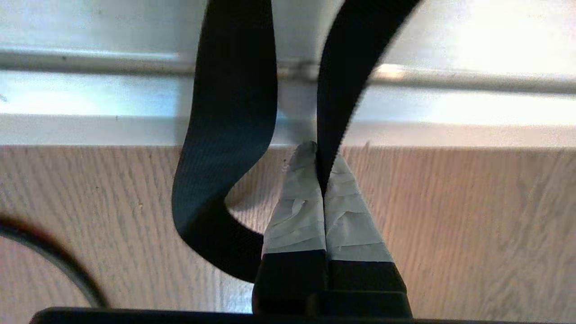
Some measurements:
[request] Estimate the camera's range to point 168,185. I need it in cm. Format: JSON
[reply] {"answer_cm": 19.2}
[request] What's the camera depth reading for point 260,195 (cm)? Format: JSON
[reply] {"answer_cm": 20.4}
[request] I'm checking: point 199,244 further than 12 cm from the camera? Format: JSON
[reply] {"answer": true}
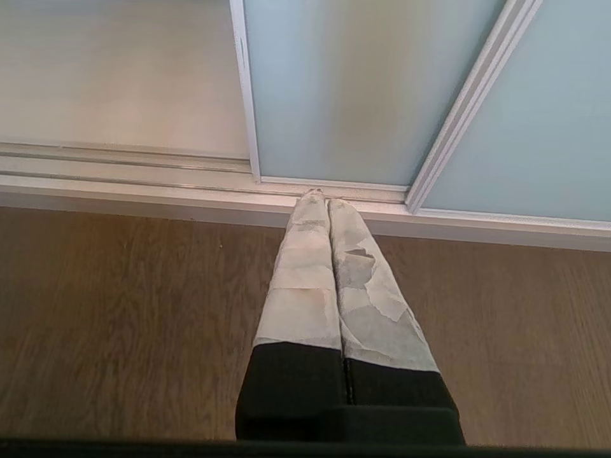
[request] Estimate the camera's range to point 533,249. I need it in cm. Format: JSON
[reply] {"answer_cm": 78.2}
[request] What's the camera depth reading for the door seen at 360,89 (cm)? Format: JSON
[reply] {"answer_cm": 52.7}
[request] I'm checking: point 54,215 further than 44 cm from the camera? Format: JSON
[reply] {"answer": true}
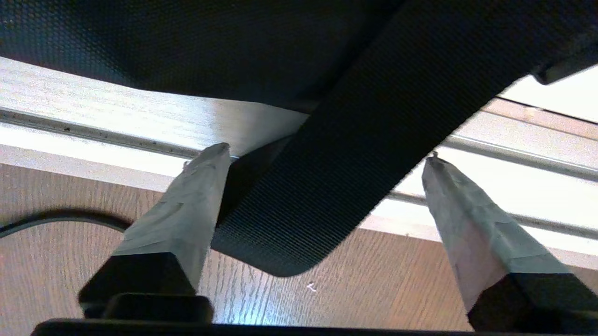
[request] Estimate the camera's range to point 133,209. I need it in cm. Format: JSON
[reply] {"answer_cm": 23.4}
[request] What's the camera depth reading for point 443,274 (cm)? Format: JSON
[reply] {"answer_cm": 30.8}
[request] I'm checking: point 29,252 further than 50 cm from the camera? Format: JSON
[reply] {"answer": false}
